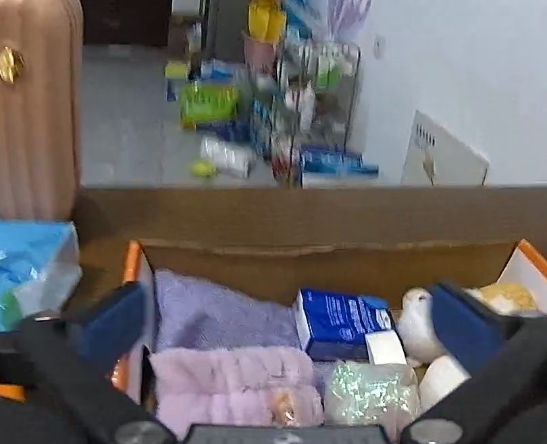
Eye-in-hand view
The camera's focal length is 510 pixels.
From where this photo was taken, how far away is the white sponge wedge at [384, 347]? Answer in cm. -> It's 32.7 centimeters away.
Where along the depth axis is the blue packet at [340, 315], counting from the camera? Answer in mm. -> It's about 369 millimeters away.
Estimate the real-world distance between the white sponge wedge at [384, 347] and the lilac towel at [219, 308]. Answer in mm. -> Estimated: 114 millimeters.
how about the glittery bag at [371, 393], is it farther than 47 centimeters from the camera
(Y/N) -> N.
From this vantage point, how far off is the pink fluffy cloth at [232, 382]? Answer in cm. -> About 28.5 centimeters from the camera.
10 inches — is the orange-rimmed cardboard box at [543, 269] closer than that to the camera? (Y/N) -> N.
